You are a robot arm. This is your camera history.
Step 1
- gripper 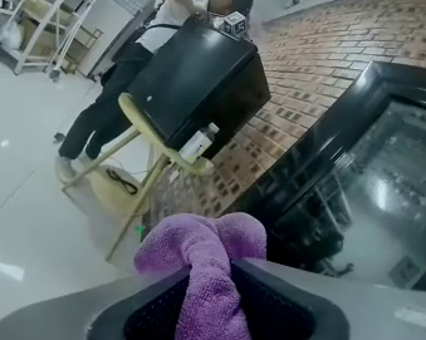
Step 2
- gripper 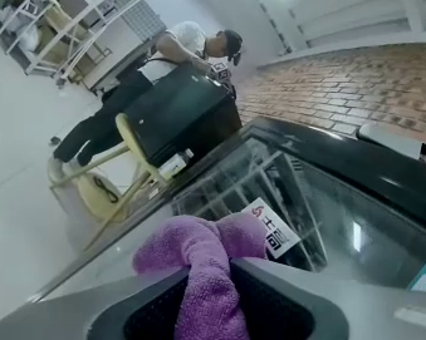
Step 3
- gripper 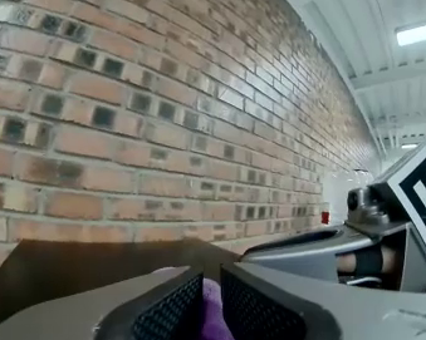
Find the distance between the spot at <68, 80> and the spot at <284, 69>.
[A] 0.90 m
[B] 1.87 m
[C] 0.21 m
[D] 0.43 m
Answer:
A
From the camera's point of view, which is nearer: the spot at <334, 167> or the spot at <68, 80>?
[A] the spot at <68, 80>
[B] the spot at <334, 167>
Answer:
A
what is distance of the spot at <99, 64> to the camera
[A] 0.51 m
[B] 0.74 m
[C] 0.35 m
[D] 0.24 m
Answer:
C
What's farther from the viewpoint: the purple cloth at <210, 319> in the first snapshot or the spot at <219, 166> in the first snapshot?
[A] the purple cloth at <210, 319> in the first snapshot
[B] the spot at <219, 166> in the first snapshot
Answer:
B
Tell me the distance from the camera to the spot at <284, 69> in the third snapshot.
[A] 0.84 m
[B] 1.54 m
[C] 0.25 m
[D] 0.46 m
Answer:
A
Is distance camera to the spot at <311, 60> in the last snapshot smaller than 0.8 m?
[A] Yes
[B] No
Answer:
B
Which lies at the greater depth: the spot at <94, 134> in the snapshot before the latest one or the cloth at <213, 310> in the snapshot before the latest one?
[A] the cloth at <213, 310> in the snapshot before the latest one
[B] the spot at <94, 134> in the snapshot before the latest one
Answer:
B
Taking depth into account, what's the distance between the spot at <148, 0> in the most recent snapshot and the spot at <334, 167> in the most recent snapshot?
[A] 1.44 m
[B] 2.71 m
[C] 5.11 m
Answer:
A
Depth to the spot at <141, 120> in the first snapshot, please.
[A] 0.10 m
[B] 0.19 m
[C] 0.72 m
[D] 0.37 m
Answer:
C
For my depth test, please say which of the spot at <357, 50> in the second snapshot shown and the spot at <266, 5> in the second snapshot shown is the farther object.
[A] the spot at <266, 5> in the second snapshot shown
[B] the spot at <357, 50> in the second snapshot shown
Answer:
A
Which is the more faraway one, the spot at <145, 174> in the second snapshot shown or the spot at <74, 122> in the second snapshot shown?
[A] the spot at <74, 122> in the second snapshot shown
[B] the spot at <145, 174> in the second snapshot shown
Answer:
A
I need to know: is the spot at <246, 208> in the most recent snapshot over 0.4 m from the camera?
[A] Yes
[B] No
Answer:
A
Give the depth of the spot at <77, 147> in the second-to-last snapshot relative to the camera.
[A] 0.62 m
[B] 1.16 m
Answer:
B
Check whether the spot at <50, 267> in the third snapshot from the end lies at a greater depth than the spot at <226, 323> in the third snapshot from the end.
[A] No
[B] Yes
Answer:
B
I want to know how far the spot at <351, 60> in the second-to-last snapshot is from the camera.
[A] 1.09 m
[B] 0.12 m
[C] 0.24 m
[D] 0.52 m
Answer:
A
